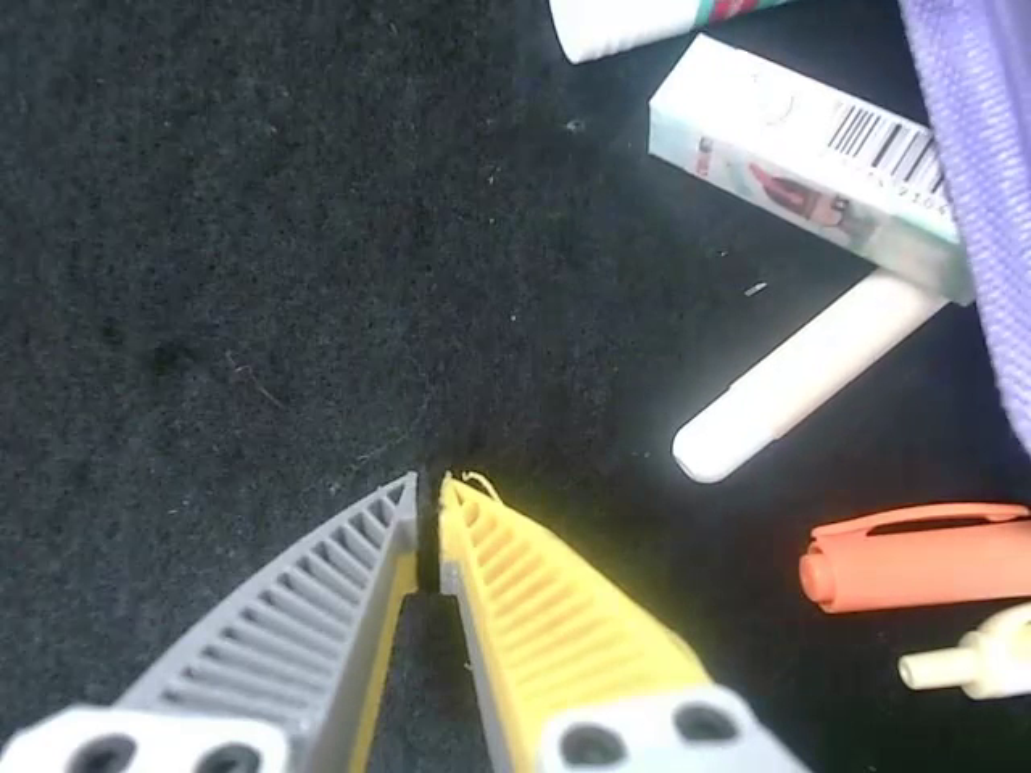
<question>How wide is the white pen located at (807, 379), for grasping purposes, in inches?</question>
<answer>0.5 inches.</answer>
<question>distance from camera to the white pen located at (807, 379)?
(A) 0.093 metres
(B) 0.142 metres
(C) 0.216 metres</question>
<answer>(B)</answer>
